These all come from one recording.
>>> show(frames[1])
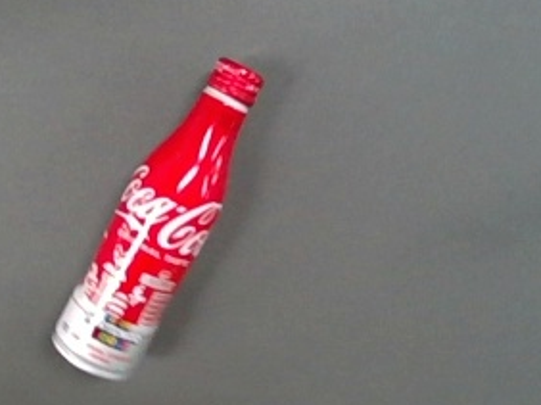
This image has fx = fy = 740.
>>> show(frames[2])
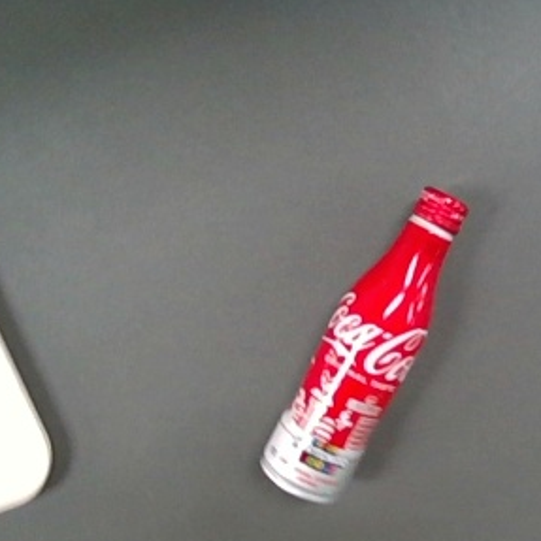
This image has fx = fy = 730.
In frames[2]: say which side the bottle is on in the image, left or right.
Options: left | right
right
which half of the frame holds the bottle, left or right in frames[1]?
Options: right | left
left
